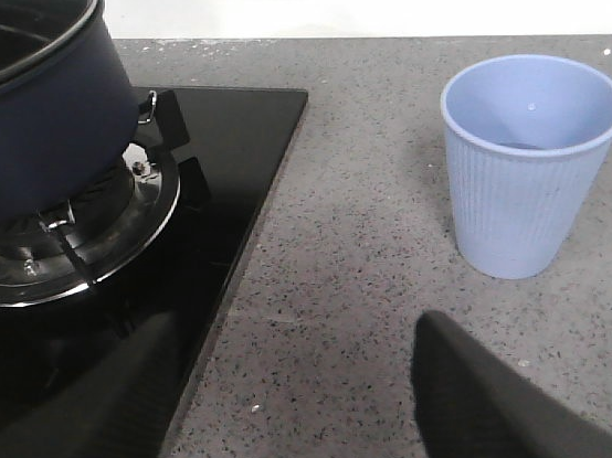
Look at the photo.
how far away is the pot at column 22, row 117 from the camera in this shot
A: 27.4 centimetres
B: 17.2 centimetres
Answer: A
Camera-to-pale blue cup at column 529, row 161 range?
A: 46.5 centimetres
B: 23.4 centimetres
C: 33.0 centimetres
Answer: B
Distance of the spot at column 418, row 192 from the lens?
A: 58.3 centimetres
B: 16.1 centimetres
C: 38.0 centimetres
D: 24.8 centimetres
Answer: C
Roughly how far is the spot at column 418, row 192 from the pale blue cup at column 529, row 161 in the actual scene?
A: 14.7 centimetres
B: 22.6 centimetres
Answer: A
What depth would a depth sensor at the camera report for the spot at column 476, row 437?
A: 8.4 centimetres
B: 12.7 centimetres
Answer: A
